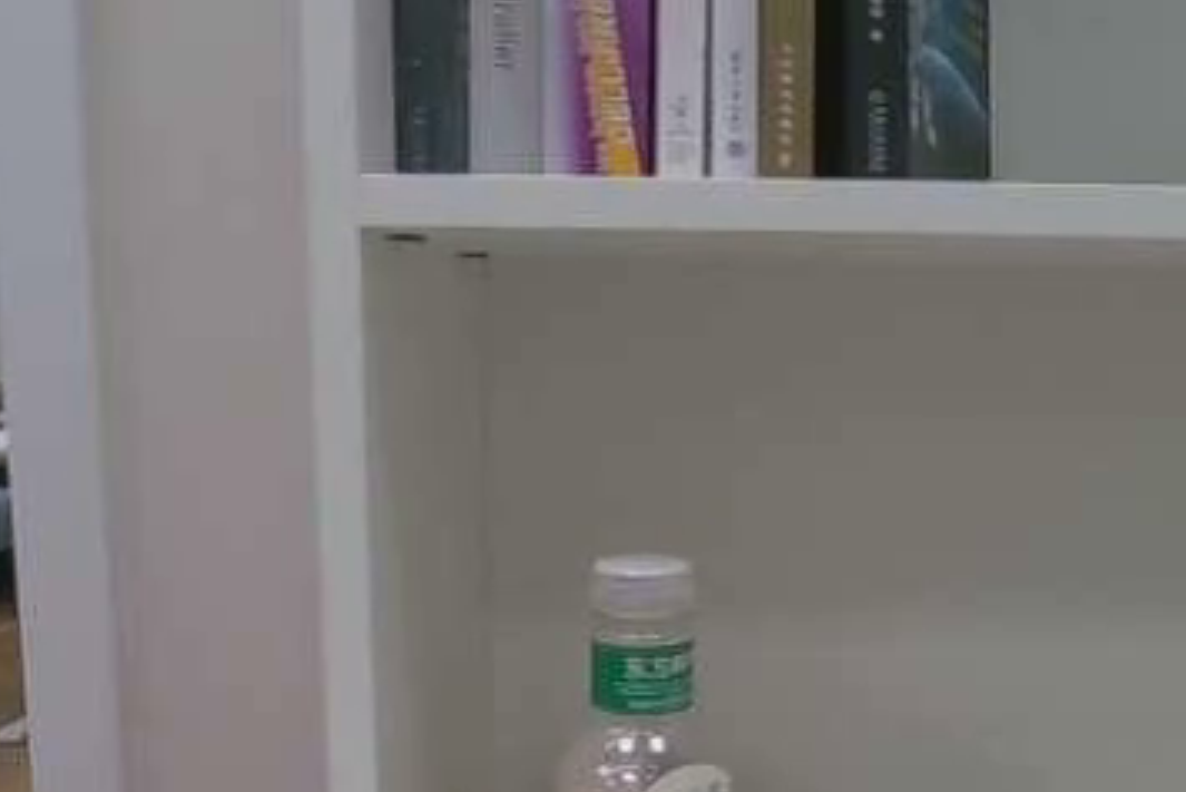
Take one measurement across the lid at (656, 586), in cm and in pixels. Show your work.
Real size ≈ 3.7 cm
Edge pixels: (593, 586), (693, 586)
Apparent size = 693 − 593 = 100 px
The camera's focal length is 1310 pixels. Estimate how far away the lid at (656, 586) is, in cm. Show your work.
Distance from the camera = focal length × real size / apparent size = 1310 × 3.7 / 100 = 48.5 cm
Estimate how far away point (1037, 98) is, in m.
0.65
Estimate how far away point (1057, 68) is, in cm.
64.4
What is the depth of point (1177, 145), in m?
0.65
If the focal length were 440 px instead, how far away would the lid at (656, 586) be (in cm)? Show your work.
Distance from the camera = focal length × real size / apparent size = 440 × 3.7 / 100 = 16.3 cm
